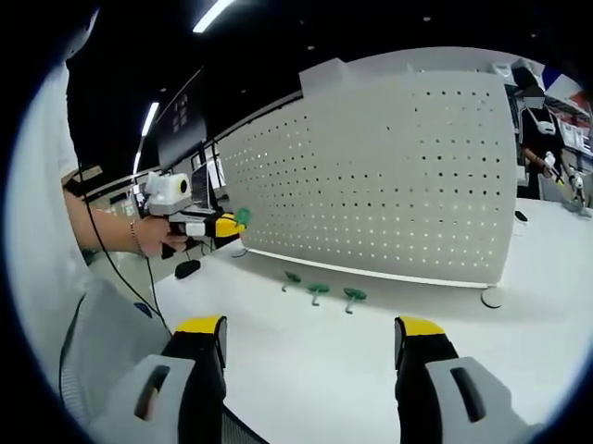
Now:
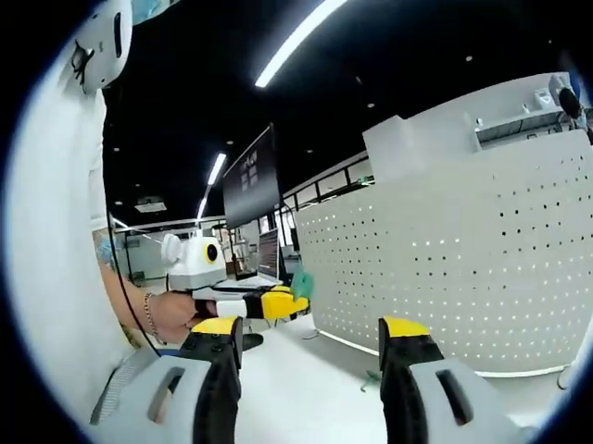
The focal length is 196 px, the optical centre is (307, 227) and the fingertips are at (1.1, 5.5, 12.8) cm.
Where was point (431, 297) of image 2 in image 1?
[357, 213]
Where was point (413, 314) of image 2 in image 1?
[341, 230]
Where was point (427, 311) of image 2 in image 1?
[354, 226]
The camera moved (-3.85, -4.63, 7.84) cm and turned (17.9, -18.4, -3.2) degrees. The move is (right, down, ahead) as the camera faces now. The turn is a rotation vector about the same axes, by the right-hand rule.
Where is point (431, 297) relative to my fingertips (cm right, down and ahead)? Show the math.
Match in image 1: (357, 213)
Lens distortion: too large to triangulate
Estimated depth ≈ 26.5 cm
Right of the camera ≈ 20.7 cm
Down from the camera ≈ 11.7 cm
From the fingertips = (right, down, depth) - fingertips = (20.7, 11.7, 26.5) - (1.1, 5.5, 12.8) = (19.6, 6.2, 13.7) cm
Would closing now pinch that exact spot? no
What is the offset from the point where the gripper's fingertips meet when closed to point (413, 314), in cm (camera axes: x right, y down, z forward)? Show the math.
Match in image 1: (341, 230)
Lens distortion: too large to triangulate
Estimated depth ≈ 29.2 cm
Right of the camera ≈ 19.3 cm
Down from the camera ≈ 15.9 cm
From the fingertips = (right, down, depth) - fingertips = (19.3, 15.9, 29.2) - (1.1, 5.5, 12.8) = (18.2, 10.4, 16.4) cm
Would closing now pinch that exact spot? no
